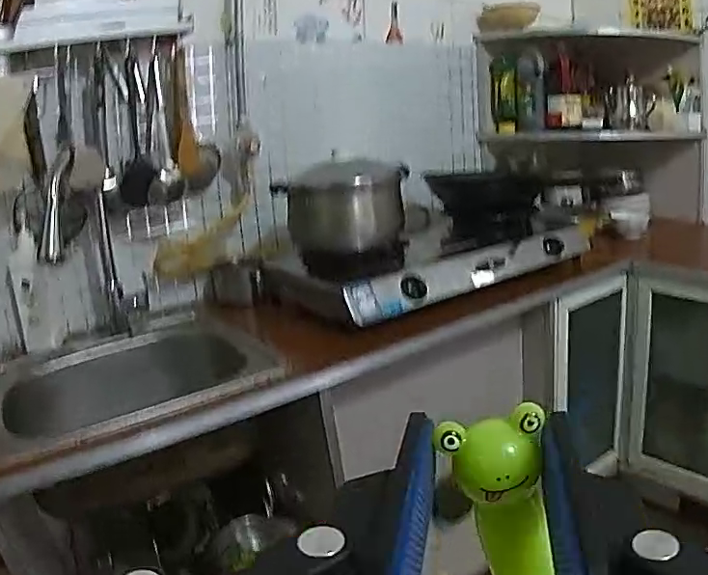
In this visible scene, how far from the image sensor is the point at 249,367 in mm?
981

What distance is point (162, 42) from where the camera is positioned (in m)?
1.176

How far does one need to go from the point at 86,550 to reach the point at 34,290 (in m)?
0.603

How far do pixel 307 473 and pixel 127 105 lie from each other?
0.826m

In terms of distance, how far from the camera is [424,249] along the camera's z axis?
129.4cm

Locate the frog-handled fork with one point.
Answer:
[508, 539]

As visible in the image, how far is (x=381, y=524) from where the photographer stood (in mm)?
84

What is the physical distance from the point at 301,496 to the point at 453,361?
1.406ft

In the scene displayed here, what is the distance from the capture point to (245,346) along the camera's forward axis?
3.520 ft

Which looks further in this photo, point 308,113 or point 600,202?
point 600,202

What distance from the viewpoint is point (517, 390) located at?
1337 millimetres

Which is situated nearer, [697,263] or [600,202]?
[697,263]

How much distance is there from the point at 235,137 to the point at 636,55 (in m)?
1.283

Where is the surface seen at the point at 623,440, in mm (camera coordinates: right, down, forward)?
(746, 439, 1520)

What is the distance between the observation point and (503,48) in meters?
1.743

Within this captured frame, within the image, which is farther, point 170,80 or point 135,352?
point 170,80

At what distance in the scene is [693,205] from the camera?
1.744 meters

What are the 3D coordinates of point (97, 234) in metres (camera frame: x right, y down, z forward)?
(-0.536, -0.105, 1.154)
